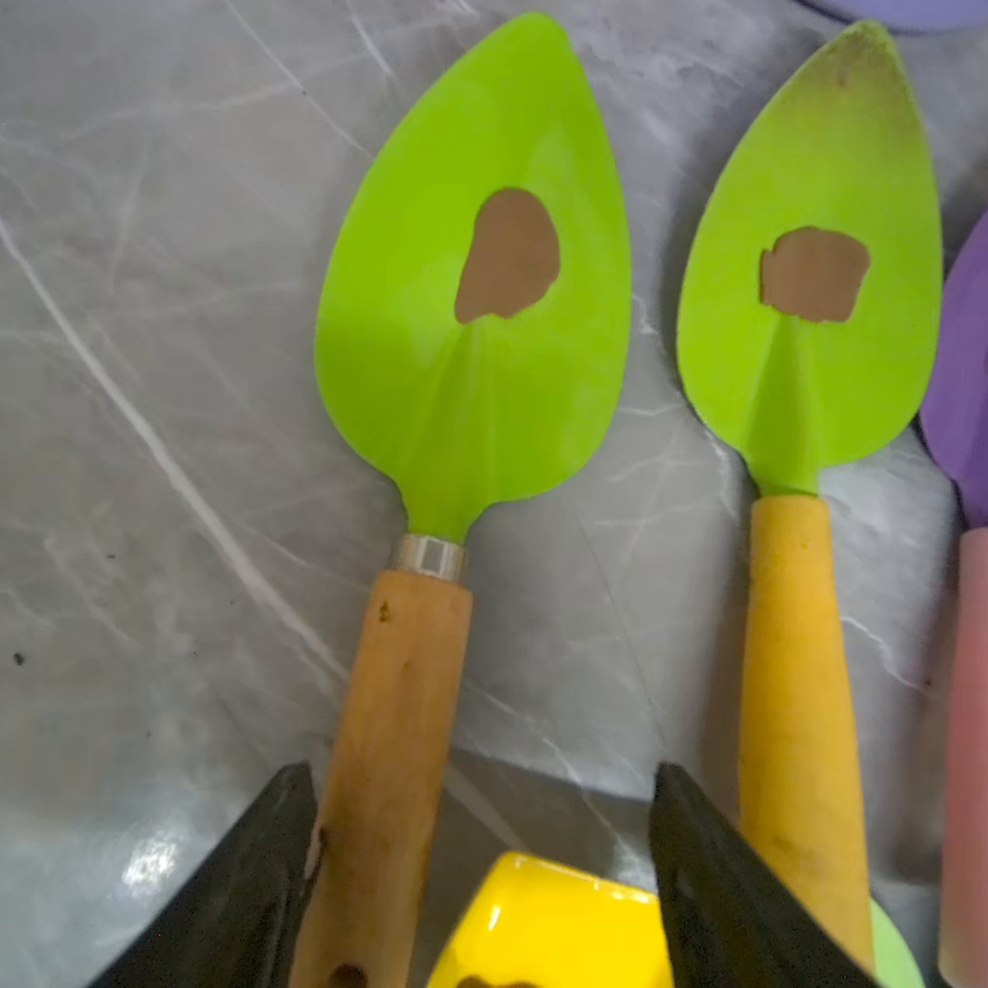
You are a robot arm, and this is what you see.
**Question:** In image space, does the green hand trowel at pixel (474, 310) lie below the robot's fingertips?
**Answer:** No.

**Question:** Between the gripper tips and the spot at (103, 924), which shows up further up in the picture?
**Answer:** In the picture, the gripper tips appear further up.

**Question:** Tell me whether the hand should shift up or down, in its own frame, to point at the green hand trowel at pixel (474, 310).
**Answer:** It's up in the gripper's frame.

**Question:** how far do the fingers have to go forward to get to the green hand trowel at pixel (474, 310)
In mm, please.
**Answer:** About 72 millimetres, forward only.

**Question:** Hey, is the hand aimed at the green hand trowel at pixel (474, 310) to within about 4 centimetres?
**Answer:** no

